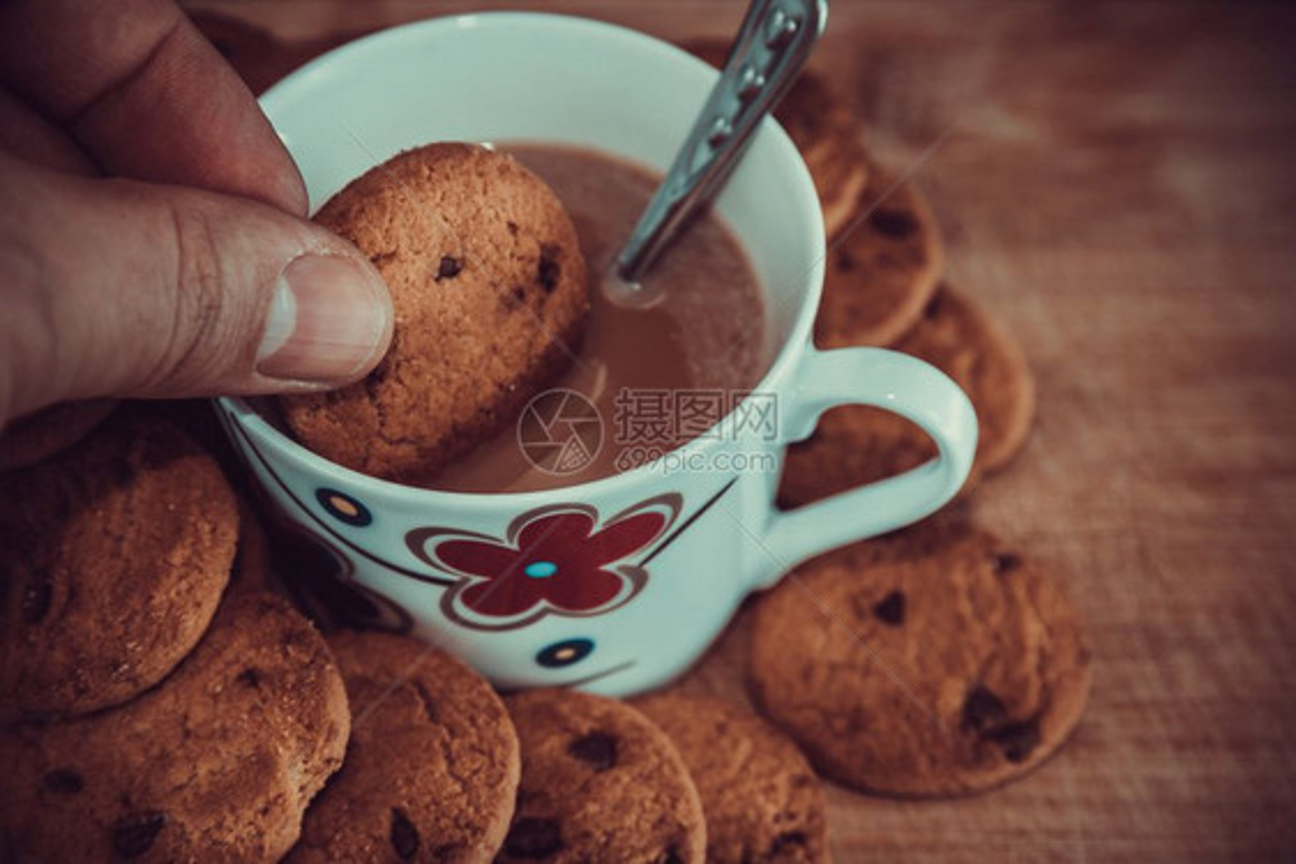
distance camera the mug rim
Tell me briefly.
Answer: From the viewpoint of this photo, the mug rim is 23.9 centimeters away.
What's the actual width across the mug rim? Tell me briefly.
Answer: Edge to edge, the mug rim spans 8.5 centimeters.
please estimate depth for the chocolate chip cookie at (x=450, y=307)
Tell me briefly.
Answer: Measured from the camera, the chocolate chip cookie at (x=450, y=307) is 24.9 centimeters away.
